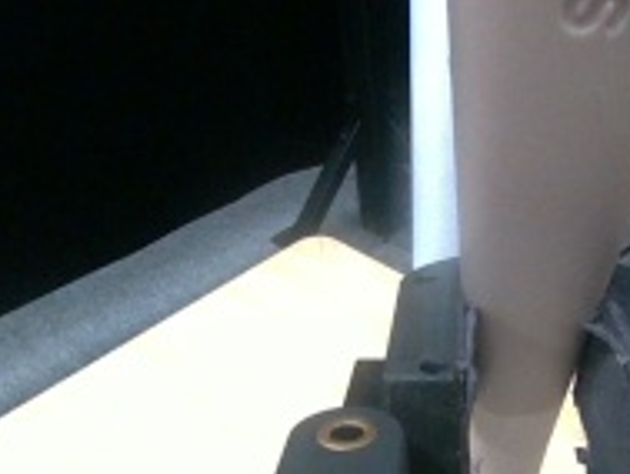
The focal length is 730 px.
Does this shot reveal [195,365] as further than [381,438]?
Yes

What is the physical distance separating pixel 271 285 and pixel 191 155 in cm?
105.1

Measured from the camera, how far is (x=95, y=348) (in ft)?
5.194

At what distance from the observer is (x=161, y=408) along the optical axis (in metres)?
0.545

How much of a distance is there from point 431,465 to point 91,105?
58.64 inches

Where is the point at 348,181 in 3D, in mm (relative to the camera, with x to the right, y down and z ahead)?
(97, -147, 1999)

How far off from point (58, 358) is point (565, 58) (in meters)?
1.625

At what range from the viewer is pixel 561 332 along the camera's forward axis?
0.277 feet

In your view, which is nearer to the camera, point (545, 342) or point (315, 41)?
point (545, 342)

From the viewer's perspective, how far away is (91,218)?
1.575 meters

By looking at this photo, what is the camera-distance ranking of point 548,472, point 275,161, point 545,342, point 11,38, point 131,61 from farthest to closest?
point 275,161
point 131,61
point 11,38
point 548,472
point 545,342

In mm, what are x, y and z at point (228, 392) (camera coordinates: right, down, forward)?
(-62, 115, 551)

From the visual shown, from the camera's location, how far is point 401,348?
8.0cm

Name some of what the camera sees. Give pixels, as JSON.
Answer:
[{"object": "pole", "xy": [425, 75]}]

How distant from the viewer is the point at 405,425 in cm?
7.5

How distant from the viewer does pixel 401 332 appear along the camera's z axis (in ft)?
0.275

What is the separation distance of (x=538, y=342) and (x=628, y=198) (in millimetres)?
23

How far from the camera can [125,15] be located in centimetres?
144.8
